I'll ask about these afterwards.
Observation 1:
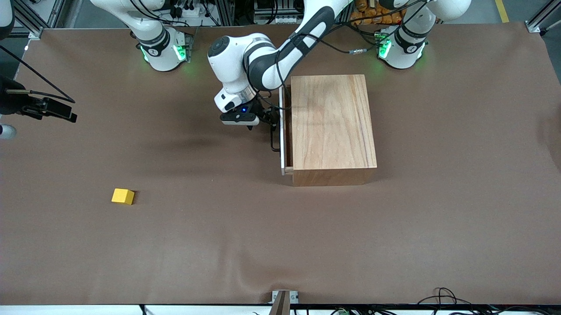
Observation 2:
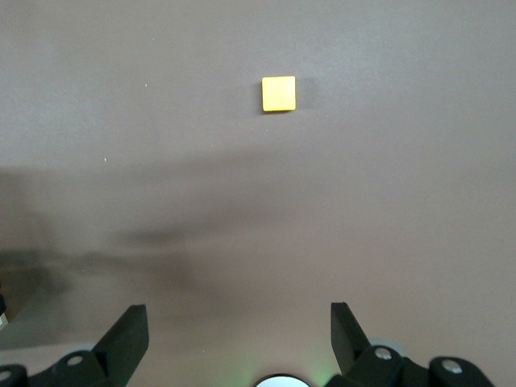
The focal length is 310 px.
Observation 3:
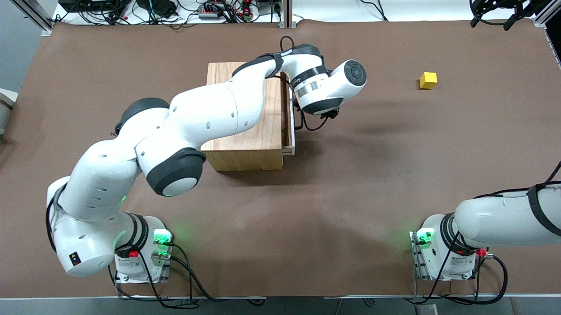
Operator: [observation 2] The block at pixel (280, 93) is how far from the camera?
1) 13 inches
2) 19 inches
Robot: 2) 19 inches
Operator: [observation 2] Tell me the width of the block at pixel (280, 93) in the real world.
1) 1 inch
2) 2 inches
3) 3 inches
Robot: 2) 2 inches
